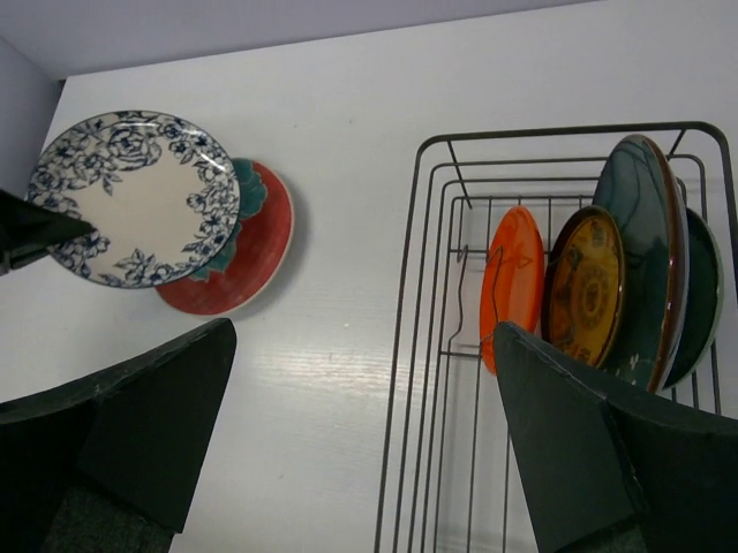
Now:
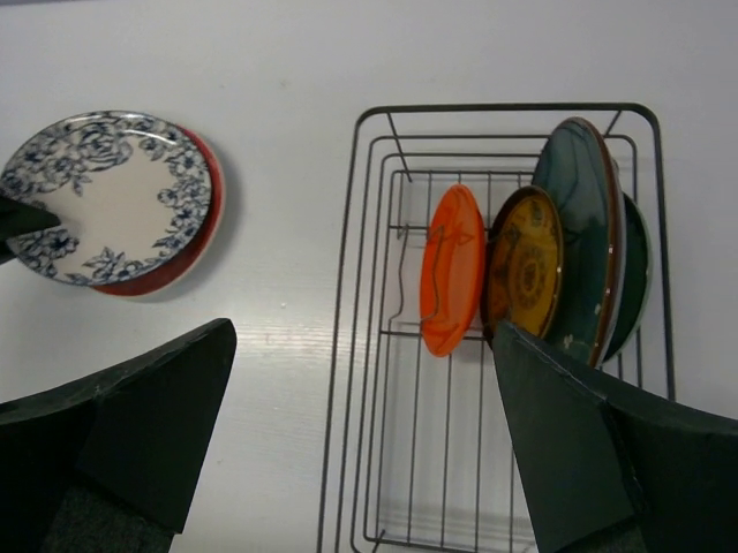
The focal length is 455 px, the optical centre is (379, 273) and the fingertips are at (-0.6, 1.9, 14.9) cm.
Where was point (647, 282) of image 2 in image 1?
[718, 300]
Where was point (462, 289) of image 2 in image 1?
[522, 311]
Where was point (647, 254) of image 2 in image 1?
[717, 271]
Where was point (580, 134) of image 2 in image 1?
[641, 154]
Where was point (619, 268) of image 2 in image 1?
[682, 282]
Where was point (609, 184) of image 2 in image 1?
[669, 198]
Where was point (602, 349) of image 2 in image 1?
[667, 364]
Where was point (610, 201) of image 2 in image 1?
[669, 213]
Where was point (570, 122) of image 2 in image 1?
[629, 143]
